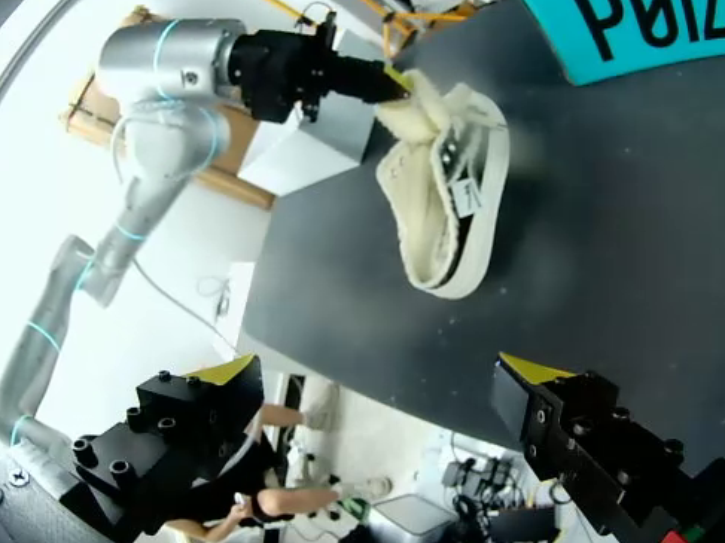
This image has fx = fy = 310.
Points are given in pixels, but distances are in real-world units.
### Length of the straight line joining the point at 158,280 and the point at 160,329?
My estimate is 0.25 metres.

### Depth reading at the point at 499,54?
Estimated at 0.36 metres.

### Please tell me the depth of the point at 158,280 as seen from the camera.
Its depth is about 1.34 metres.

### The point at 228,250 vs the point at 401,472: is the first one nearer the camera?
No.

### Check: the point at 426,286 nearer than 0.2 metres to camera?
No.

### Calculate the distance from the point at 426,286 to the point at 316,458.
Just about 1.71 metres.

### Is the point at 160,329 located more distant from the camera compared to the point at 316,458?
No.

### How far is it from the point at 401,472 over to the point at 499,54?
It comes to 1.42 metres.

